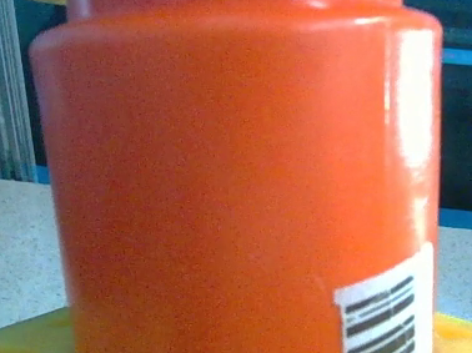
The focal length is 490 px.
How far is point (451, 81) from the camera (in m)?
0.61
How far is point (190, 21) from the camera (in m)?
0.04
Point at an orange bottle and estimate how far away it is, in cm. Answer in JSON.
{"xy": [230, 203], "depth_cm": 4.6}
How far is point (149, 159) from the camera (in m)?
0.05
